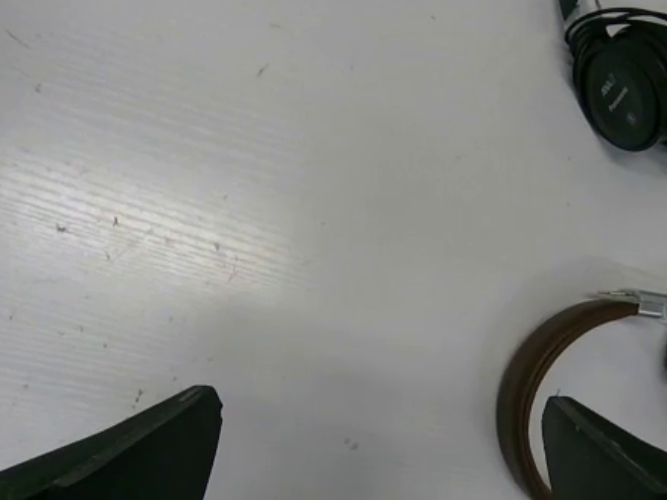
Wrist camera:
Question: Looking across the image horizontally, which side of the black headphones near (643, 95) are the gripper fingers on?
Answer: Left.

Question: Give the horizontal direction the brown headband has to move in to be centred in the image.
Answer: Left.

Question: For the brown headband to reach the black headphones, which vertical direction in the image does it need to move?
Answer: Up.

